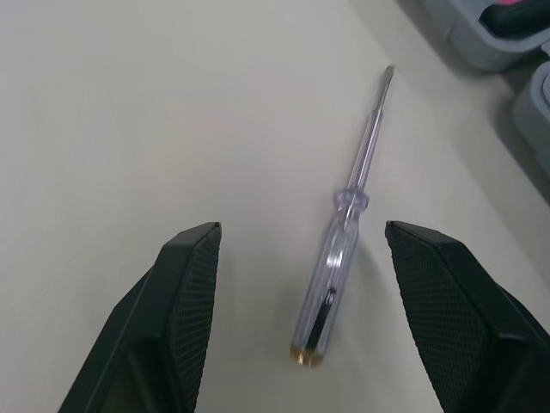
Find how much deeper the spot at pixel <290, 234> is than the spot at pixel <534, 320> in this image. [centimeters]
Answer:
Something like 6.6 centimeters.
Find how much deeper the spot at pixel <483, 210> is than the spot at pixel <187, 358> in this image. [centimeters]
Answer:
Something like 5.6 centimeters.
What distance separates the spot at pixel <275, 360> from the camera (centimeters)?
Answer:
Approximately 11.1 centimeters.
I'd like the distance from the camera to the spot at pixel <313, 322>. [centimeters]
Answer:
Maybe 11.2 centimeters.
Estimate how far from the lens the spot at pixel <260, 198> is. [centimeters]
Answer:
The camera is 13.0 centimeters from the spot at pixel <260, 198>.
